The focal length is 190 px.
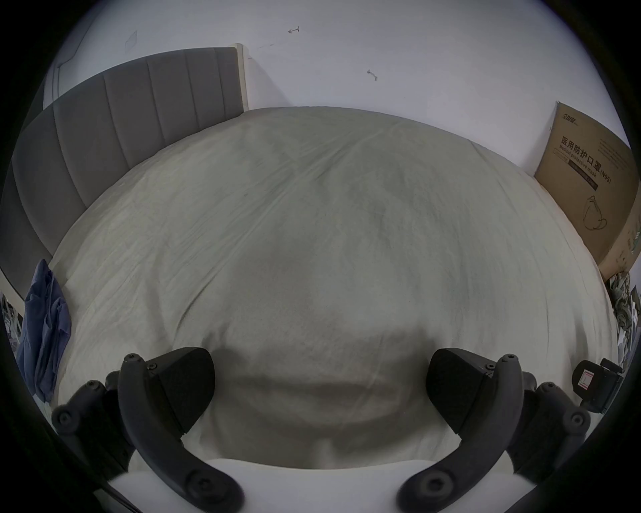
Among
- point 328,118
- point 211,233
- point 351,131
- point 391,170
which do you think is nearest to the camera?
point 211,233

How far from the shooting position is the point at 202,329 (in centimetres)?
9.1

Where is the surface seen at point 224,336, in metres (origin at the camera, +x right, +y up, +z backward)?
(-0.054, -0.044, -0.090)

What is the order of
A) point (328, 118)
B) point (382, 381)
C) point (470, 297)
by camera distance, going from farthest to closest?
point (328, 118) → point (470, 297) → point (382, 381)

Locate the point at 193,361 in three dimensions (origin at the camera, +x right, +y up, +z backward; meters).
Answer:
(-0.054, -0.044, -0.061)

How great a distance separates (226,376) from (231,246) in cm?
9.0

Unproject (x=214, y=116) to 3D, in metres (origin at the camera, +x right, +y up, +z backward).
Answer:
(-0.416, 0.553, -0.530)

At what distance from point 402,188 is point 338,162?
89 mm

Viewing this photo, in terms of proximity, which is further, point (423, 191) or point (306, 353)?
point (423, 191)

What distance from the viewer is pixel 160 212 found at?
0.163 m

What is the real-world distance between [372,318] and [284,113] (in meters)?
0.686

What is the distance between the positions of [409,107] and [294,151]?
682 millimetres

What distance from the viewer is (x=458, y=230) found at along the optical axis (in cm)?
14.8

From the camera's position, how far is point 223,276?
0.115m

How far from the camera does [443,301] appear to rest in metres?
0.105

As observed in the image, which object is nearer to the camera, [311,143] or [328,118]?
[311,143]

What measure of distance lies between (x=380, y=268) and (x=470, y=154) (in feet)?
1.701

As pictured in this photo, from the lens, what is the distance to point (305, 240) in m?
0.135

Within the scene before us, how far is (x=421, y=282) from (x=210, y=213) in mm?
185

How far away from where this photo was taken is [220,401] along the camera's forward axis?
64mm

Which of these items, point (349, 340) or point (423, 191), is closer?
point (349, 340)

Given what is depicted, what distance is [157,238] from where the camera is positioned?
0.448 ft

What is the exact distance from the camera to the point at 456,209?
0.560 feet
